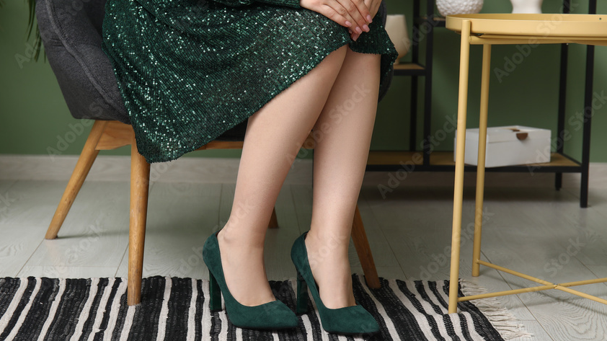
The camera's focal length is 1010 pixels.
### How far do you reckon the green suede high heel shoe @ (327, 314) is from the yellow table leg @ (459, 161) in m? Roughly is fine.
0.4 m

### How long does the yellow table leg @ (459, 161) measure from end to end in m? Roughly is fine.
0.5 m

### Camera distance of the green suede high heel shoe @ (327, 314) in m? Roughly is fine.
1.7 m

